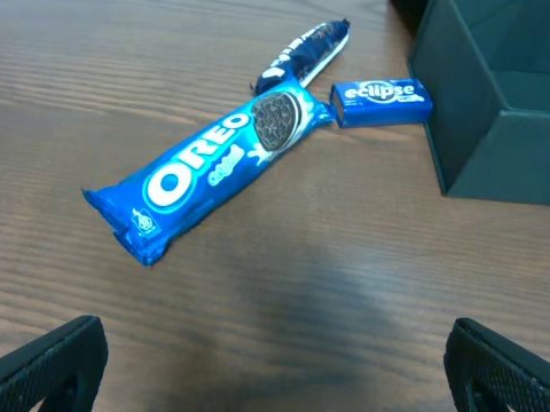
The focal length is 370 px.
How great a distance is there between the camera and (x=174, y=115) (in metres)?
0.314

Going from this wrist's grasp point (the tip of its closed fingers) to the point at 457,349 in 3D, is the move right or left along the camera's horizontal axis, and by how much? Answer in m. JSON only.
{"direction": "right", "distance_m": 0.046}

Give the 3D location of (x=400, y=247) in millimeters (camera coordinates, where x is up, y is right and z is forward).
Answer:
(-27, 82, 244)

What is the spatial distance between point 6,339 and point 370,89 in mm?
303

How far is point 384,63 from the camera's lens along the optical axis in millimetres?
377

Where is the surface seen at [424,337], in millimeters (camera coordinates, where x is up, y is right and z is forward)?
(-74, 84, 209)

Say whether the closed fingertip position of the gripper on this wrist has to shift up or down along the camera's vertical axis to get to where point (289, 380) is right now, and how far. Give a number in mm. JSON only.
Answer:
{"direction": "down", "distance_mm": 57}

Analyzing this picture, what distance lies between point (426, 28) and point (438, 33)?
0.091 feet

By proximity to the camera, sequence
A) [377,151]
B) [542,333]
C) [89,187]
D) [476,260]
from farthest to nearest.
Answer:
1. [377,151]
2. [89,187]
3. [476,260]
4. [542,333]

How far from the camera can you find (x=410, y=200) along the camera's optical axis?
26.9 centimetres

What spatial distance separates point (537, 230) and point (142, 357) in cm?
26.8

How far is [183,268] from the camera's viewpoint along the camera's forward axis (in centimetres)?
22.8

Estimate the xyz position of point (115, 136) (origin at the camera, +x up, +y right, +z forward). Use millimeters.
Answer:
(55, -127, 294)

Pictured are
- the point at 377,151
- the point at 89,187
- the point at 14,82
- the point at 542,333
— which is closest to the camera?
the point at 542,333

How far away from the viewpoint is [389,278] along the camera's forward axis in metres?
0.230

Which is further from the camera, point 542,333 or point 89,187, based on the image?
point 89,187

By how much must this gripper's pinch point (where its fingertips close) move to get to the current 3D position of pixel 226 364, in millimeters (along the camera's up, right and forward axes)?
(-50, -24, 100)

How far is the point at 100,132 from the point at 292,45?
0.605ft

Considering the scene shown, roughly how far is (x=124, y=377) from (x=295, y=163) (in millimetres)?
180

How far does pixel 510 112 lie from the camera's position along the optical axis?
21.0 cm

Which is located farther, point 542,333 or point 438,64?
point 438,64

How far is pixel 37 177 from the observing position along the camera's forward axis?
0.265 meters

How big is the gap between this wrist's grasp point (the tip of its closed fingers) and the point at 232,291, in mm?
129

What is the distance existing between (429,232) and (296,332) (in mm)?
116

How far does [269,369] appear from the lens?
0.640 ft

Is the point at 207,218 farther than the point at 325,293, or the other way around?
the point at 207,218

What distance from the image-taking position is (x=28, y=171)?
10.56 inches
